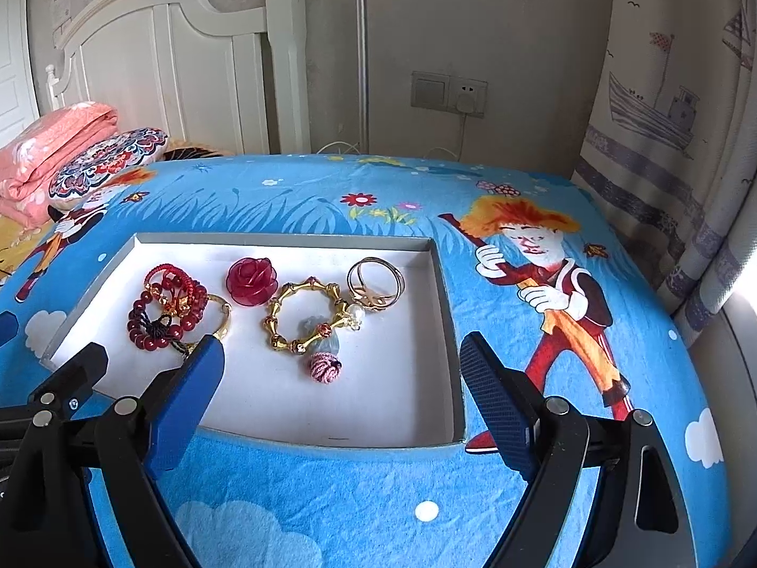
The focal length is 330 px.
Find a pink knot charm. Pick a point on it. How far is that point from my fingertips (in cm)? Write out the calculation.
Where the fingertips would meet: pixel (345, 343), depth: about 12.9 cm
Pink knot charm: pixel (324, 365), depth: about 19.1 cm
Forward = object depth - fingertip depth = 19.1 - 12.9 = 6.2 cm
Right of the fingertips: about -1.2 cm
Down from the fingertips: about 3.2 cm
Straight-line distance = sqrt(forward^2 + right^2 + down^2) = sqrt(6.2^2 + (-1.2)^2 + 3.2^2) = 7.1 cm
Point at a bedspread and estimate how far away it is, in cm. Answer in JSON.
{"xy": [267, 515], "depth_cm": 13.2}
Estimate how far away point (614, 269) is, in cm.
27.6
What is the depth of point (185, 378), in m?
0.08
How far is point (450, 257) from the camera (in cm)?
30.1
